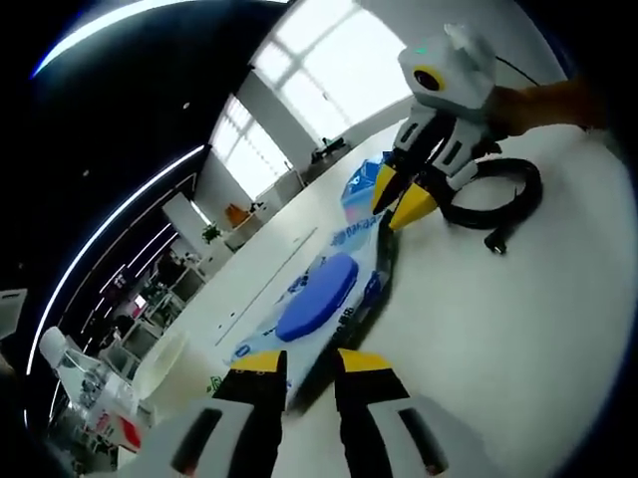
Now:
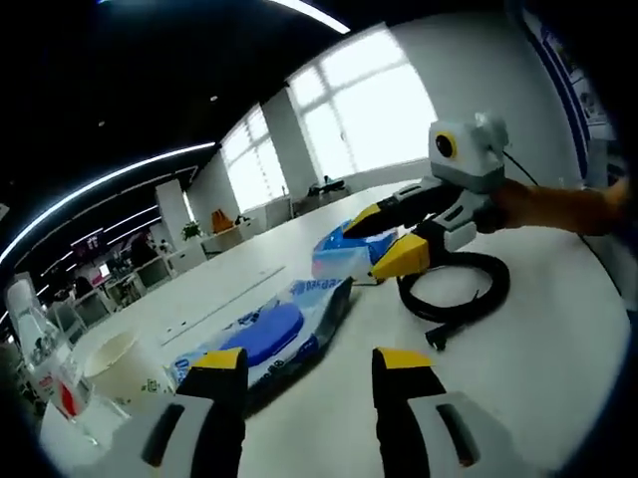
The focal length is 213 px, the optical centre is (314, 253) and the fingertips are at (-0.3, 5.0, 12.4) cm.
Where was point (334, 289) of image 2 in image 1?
[377, 225]
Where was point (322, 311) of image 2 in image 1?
[374, 247]
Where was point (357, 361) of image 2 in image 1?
[425, 287]
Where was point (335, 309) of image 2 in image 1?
[384, 243]
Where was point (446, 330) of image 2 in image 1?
[500, 233]
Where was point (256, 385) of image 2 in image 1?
[331, 343]
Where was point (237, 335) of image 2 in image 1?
[291, 304]
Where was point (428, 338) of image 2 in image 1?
[487, 244]
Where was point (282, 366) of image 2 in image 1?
[353, 314]
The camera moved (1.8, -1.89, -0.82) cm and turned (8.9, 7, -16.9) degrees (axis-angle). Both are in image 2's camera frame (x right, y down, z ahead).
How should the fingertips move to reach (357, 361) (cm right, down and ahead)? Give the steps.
Match in image 1: (425, 287)
Lens distortion: too large to triangulate
Depth ≈ 15.3 cm
Right of the camera ≈ 3.4 cm
Down from the camera ≈ 8.8 cm
From the fingertips = (right, down, depth) - fingertips = (3.4, 8.8, 15.3) - (-0.3, 5.0, 12.4) = (3.7, 3.8, 2.9) cm
Would closing now pinch that exact spot? no
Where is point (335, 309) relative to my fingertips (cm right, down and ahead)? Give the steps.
Match in image 1: (384, 243)
Lens distortion: too large to triangulate
Depth ≈ 20.7 cm
Right of the camera ≈ 2.1 cm
Down from the camera ≈ 5.6 cm
From the fingertips = (right, down, depth) - fingertips = (2.1, 5.6, 20.7) - (-0.3, 5.0, 12.4) = (2.4, 0.6, 8.3) cm
Would closing now pinch that exact spot? no
